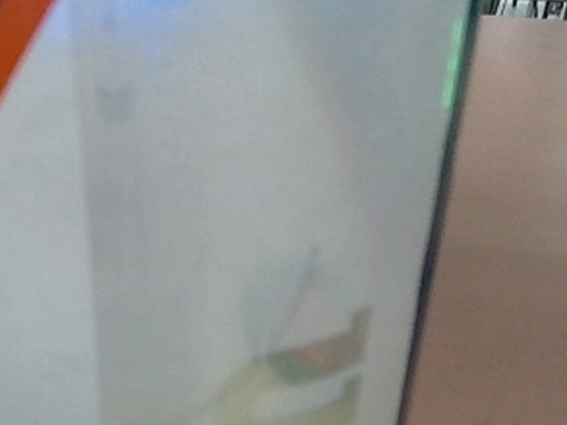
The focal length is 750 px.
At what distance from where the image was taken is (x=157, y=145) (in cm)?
7.2

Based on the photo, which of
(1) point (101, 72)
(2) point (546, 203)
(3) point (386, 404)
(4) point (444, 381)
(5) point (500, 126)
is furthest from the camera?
(5) point (500, 126)

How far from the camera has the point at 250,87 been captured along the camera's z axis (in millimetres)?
72

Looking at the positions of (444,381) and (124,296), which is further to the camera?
(444,381)

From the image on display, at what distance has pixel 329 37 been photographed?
2.86 inches

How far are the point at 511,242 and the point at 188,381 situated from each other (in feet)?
1.288

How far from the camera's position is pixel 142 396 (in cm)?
8.3

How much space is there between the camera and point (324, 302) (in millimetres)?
85

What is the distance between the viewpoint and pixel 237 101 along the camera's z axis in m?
0.072

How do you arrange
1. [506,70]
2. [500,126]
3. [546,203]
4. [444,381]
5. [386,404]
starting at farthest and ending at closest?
[506,70], [500,126], [546,203], [444,381], [386,404]

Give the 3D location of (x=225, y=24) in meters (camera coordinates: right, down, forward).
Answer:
(-0.005, -0.017, 0.069)

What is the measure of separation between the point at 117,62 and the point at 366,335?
0.044 metres

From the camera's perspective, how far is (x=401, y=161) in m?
0.083

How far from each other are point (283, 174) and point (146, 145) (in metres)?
0.014

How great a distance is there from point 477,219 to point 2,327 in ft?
1.396

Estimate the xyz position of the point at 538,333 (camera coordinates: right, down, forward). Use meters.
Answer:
(0.121, 0.058, 0.364)

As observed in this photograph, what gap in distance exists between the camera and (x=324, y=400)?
0.090 m

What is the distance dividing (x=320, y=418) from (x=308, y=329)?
1.3cm

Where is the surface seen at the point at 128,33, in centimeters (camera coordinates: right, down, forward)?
(-1.4, -1.6, 6.8)

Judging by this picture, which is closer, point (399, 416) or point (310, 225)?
point (310, 225)

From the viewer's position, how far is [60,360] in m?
0.080

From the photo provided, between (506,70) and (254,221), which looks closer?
(254,221)
